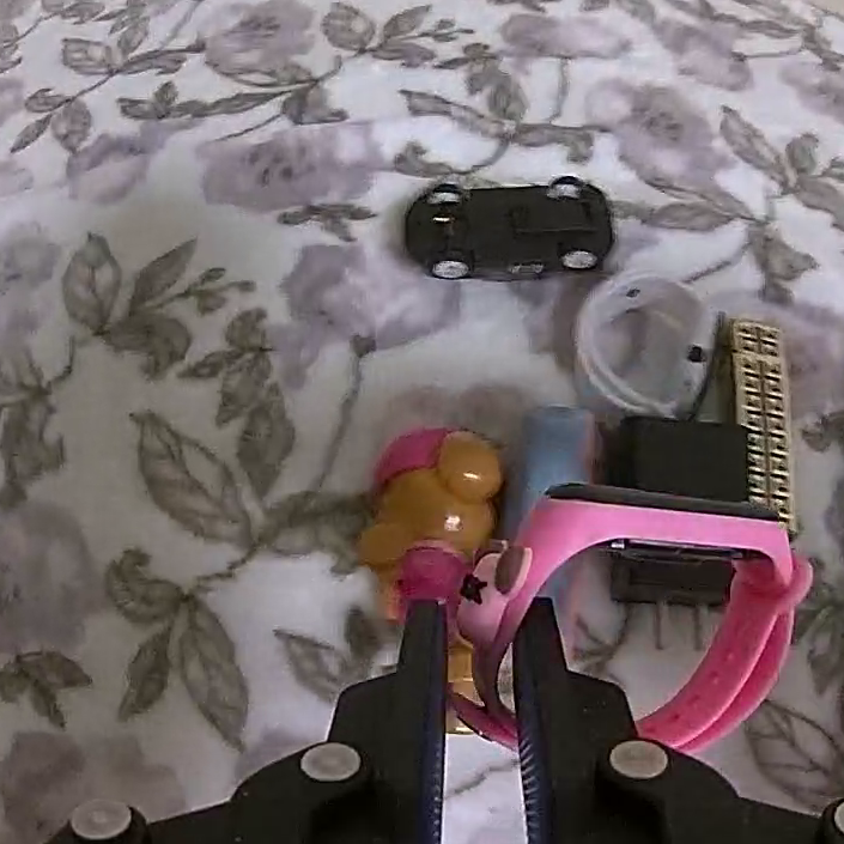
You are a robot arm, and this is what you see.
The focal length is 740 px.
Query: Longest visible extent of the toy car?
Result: 2.8 in
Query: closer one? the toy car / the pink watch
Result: the pink watch
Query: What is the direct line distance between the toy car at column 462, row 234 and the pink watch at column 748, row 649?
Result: 6.7 in
